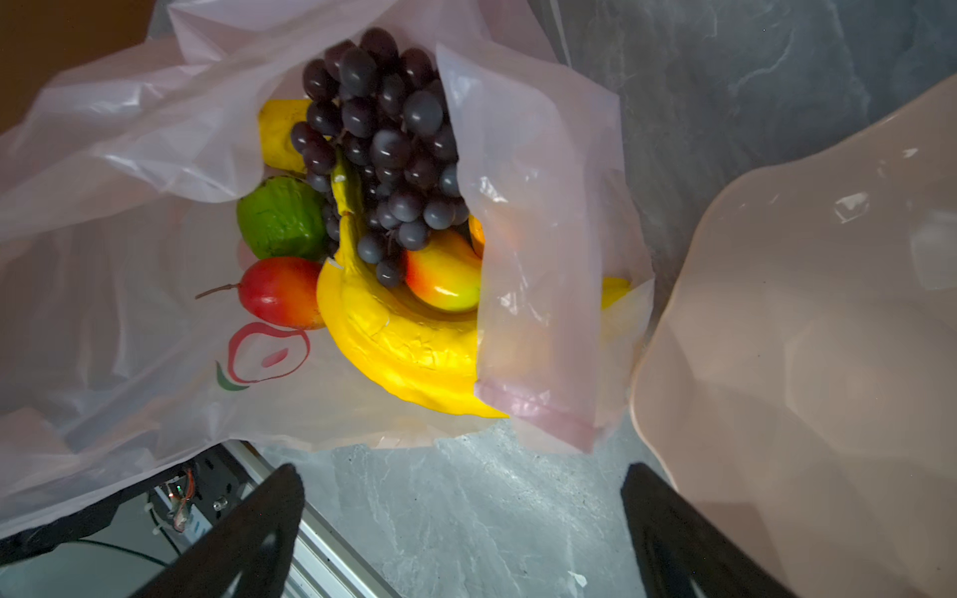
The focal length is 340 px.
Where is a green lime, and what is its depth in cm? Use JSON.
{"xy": [280, 213], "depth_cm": 25.0}
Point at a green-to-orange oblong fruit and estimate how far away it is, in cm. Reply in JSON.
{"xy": [443, 268], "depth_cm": 20.4}
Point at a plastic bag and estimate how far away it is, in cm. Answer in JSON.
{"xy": [141, 374], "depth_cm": 19.7}
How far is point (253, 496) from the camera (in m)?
0.079
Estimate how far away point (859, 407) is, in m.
0.179
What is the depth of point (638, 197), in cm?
22.1
